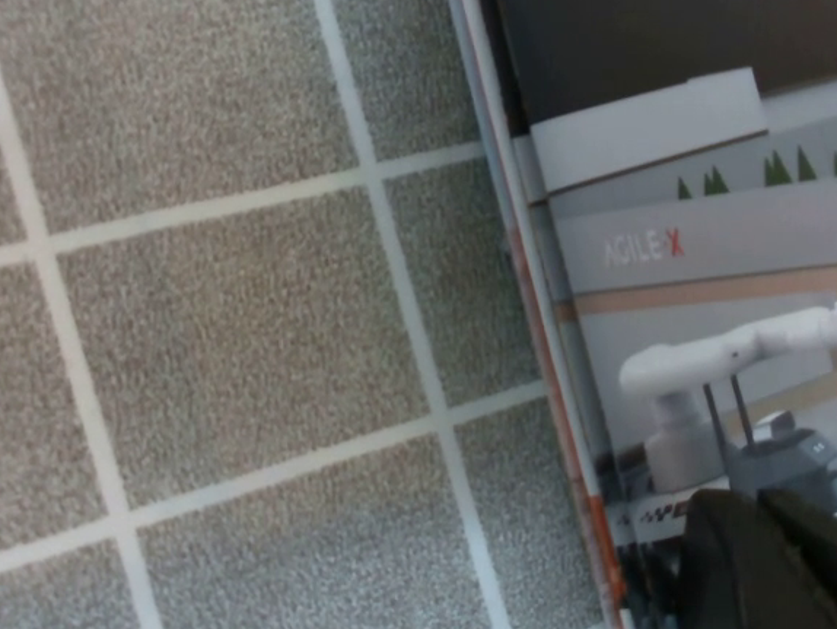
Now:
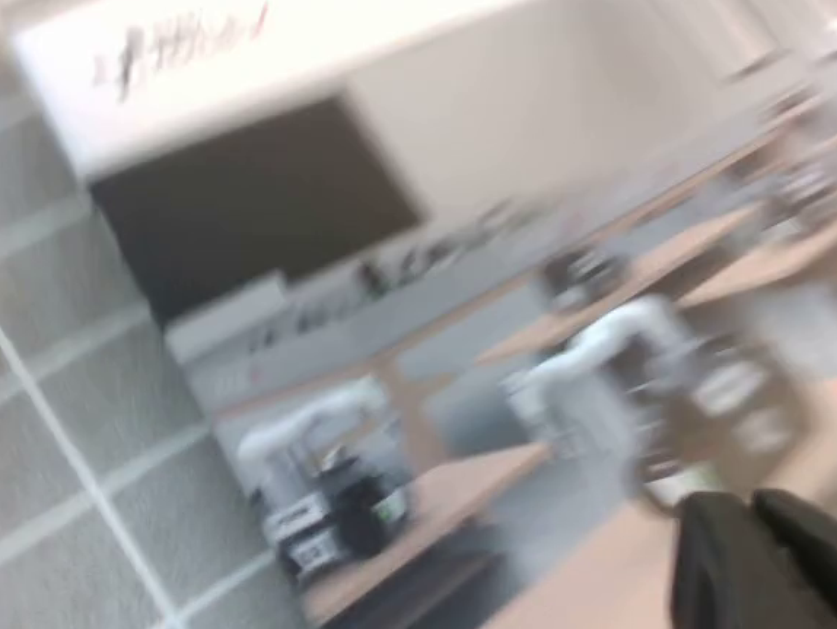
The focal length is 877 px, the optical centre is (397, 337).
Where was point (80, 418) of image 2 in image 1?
[42, 75]
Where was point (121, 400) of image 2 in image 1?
[133, 72]
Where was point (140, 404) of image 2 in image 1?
[168, 94]
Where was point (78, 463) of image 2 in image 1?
[13, 163]
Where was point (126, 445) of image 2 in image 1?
[120, 163]
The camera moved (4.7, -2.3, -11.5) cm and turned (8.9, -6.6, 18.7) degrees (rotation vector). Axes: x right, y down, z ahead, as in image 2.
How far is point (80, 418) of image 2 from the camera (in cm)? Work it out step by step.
In image 1: (42, 75)
Lens distortion: small
With the camera's turn undone = (42, 75) rotated by (-8.9, 6.6, -18.7) degrees = (121, 326)
Disparity in y = 326 - 418 = -92 px
Pixels from centre = 326 - 337 = -11 px
Depth = (focal length * move down - pixels from centre * move ahead) / disparity = (877 * (-2.3) - (-11) * (-11.5)) / (-92) = (-2017.1 - 126.5) / (-92) = -2143.6 / (-92) = 23.3 cm
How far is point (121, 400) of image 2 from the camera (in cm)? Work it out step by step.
In image 1: (133, 72)
Lens distortion: small
With the camera's turn undone = (133, 72) rotated by (-8.9, 6.6, -18.7) degrees = (199, 295)
Disparity in y = 295 - 400 = -105 px
Pixels from centre = 295 - 337 = -42 px
Depth = (focal length * move down - pixels from centre * move ahead) / disparity = (877 * (-2.3) - (-42) * (-11.5)) / (-105) = (-2017.1 - 483) / (-105) = -2500.1 / (-105) = 23.8 cm
